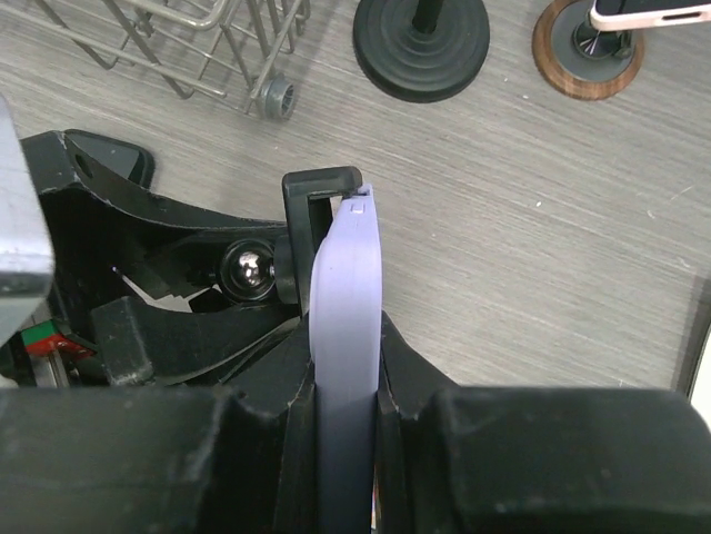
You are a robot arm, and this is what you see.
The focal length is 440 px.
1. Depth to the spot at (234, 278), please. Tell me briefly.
I'd say 172 mm.
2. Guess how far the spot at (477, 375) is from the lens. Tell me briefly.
Roughly 346 mm.
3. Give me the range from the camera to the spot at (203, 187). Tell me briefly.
I'd say 347 mm.
